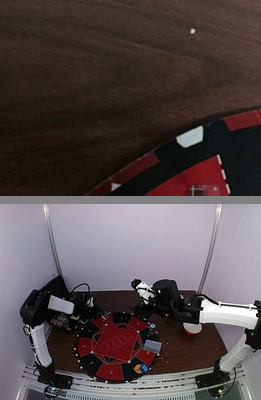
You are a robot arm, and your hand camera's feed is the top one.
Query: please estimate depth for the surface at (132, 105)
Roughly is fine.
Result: The camera is 13cm from the surface at (132, 105).
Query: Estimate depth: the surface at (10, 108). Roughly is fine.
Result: That's 11cm.
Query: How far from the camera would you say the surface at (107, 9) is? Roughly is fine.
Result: 14cm.
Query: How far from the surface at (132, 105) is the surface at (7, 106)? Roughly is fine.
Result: About 5cm, straight-line.
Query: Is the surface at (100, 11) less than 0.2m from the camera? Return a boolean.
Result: true
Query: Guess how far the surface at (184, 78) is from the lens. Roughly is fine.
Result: I'd estimate 15cm.
